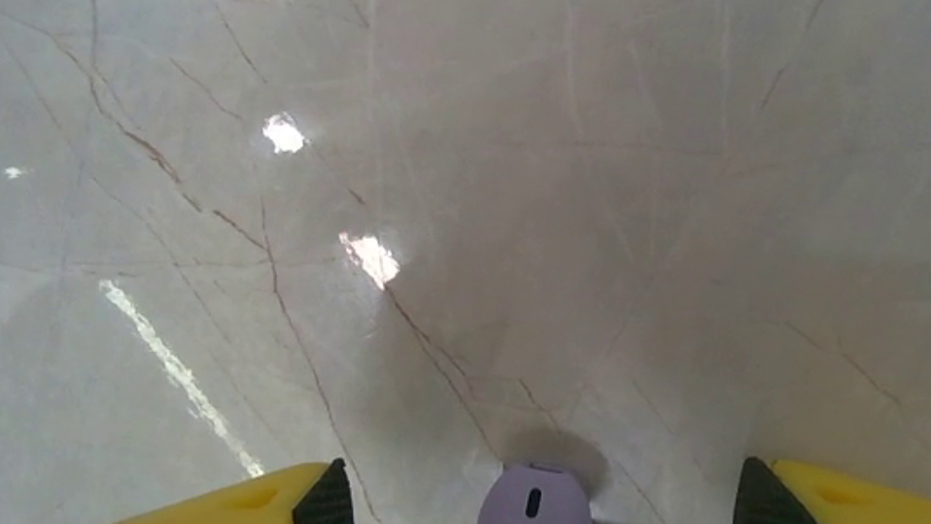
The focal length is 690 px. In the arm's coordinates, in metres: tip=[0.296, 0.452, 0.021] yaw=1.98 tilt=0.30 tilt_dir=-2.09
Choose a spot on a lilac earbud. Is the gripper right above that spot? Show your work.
Lilac earbud: pixel (535, 514)
Going straight down, the gripper lands at: (544, 496)
Gap right in the picture ≈ -0.002 m
Gap up in the picture ≈ -0.002 m
Picture right, in the arm's axes = (cos(yaw), sin(yaw)) = (cos(1.98), sin(1.98)) = (-0.398, 0.917)
Picture up, in the arm's axes = (-sin(yaw), cos(yaw)) = (-0.917, -0.398)
Move = gap right × picture right + gap up × picture up = -0.002 × (-0.398, 0.917) + (-0.002) × (-0.917, -0.398) = (0.003, -0.001) m
New position = tip + move = (0.296, 0.452) + (0.003, -0.001) = (0.299, 0.451) m
Length of the move = √(0.003² + (-0.001)²) = 0.003 m
Lined up (within 0.02 m)? 0.003 < 0.02, so yes
